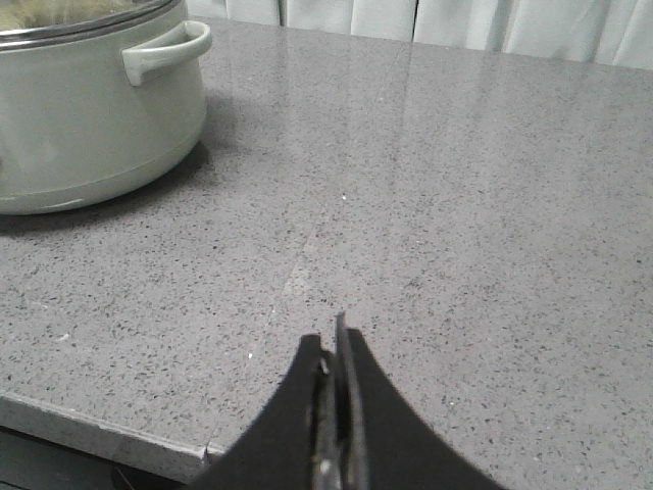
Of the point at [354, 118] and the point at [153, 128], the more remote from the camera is the point at [354, 118].
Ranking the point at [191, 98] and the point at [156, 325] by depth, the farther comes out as the point at [191, 98].
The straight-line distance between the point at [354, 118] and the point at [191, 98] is 189 mm.
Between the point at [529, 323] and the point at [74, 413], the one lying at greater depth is the point at [529, 323].
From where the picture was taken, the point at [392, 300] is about 329 mm away.
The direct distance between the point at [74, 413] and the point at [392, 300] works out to 192 mm.
